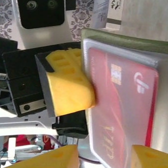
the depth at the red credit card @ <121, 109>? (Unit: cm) Maybe 11.5 centimetres.
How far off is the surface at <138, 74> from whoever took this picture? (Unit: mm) The depth is 95 millimetres.
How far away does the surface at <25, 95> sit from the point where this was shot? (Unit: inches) The depth is 7.6 inches.
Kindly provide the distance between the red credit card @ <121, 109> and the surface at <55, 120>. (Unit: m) Roughly 0.367 metres.
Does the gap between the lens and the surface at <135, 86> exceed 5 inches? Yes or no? no
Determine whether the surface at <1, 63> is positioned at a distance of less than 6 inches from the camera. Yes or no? no
